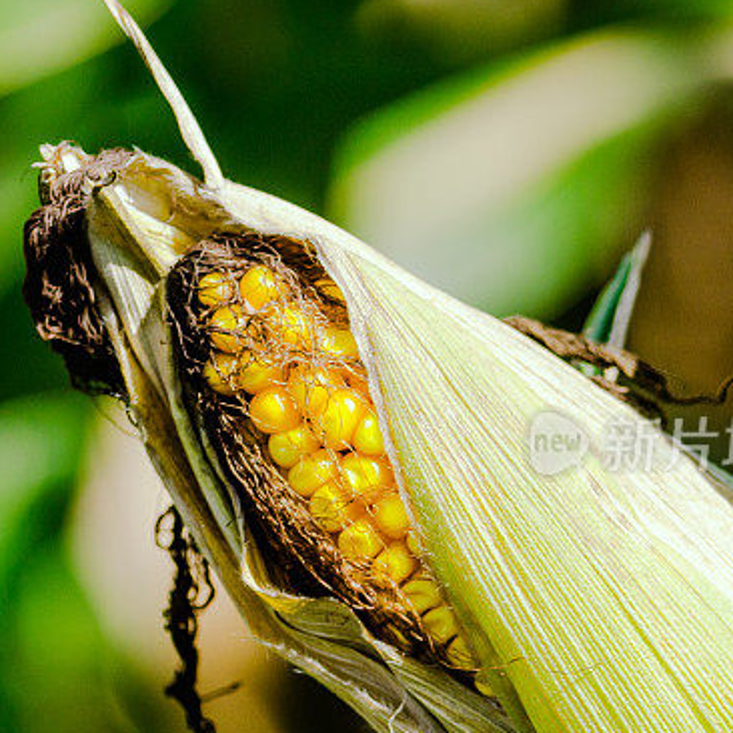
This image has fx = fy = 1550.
> How far away from the viewer does the papery husk near x=535, y=585 sit, in mm? Tell me briefly.
The camera is 248 millimeters from the papery husk near x=535, y=585.
> How far does the camera sit from the corn kernel cluster near x=321, y=429, in mm? Tell me briefly.
About 261 millimeters.
> Can you tell if point x=383, y=331 is more than 200 millimeters away from the camera? Reply YES or NO.
YES
> how about point x=637, y=461, is it farther than 200 millimeters from the camera
Reply YES or NO.
YES
